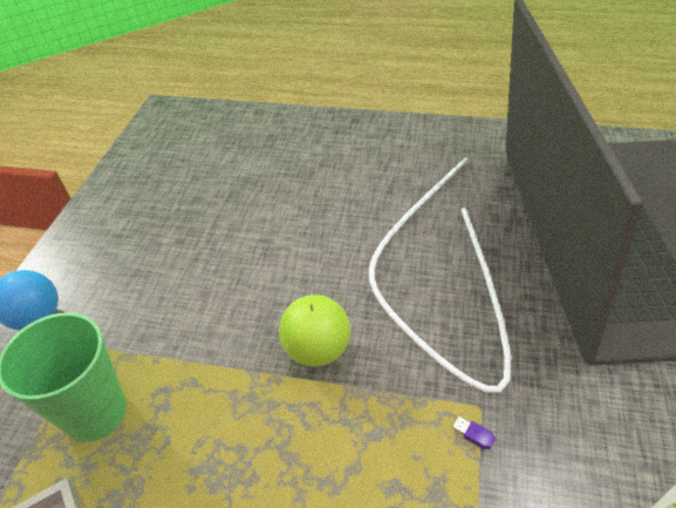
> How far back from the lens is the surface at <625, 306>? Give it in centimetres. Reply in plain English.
Somewhere near 60.3 centimeters.
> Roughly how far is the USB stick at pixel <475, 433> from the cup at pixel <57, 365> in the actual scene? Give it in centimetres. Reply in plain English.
I'd say 39.9 centimeters.
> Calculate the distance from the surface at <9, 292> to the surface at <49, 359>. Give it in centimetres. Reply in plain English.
~11.1 centimeters
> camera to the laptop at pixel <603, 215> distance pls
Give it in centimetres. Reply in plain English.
Around 46.5 centimeters.
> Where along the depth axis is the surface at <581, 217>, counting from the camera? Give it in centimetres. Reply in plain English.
52.0 centimeters from the camera.
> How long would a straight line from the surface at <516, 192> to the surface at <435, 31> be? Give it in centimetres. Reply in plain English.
Looks like 206.1 centimeters.
